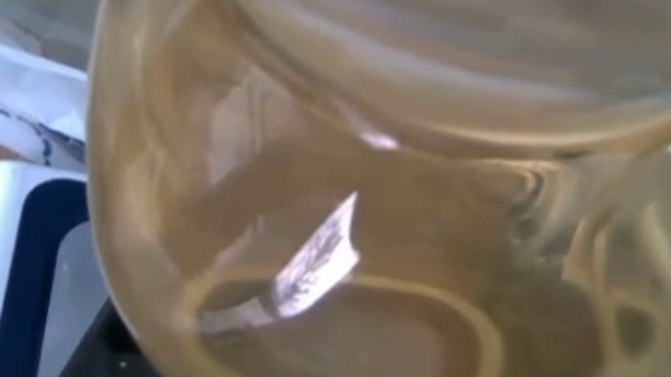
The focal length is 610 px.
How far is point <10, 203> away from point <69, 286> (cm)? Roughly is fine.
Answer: 3 centimetres
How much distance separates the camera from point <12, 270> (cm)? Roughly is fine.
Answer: 19 centimetres
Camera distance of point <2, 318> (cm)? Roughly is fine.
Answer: 18 centimetres
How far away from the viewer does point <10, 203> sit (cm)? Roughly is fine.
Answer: 20 centimetres
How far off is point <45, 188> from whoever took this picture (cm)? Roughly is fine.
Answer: 20 centimetres
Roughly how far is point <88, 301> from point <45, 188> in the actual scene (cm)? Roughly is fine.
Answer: 4 centimetres
